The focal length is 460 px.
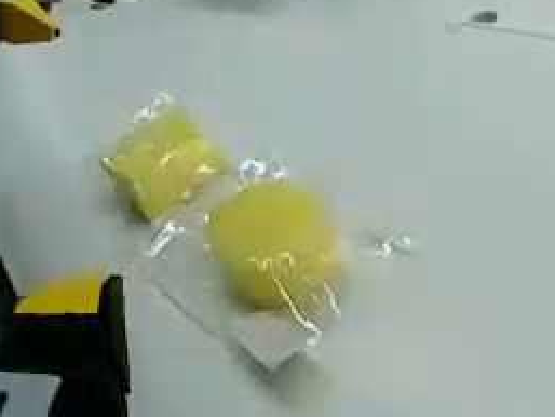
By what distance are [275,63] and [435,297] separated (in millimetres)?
371

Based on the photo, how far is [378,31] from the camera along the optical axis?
0.54 meters

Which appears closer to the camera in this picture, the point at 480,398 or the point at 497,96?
the point at 480,398

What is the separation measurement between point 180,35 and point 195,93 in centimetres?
24.8

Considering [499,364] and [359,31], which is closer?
[499,364]

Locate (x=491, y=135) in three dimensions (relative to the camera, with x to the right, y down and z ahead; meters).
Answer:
(0.169, -0.055, 0.331)

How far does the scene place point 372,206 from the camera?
0.31 meters

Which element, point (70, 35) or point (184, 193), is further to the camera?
point (70, 35)

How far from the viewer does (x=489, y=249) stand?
25.5 cm

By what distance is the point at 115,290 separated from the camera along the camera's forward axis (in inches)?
4.65

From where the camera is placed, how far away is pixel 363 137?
0.37 metres

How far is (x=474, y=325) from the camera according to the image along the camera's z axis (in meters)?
0.22

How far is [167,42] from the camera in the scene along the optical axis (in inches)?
27.08

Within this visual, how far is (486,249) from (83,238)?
30.5 centimetres

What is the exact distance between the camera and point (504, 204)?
276mm

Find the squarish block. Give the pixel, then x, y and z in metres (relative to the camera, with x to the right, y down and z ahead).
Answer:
[163,158], at (-0.090, -0.035, 0.351)

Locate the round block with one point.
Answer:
(275,240)

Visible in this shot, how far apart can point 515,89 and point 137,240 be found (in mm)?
354

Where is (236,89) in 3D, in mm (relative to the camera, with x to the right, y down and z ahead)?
(-48, -130, 500)
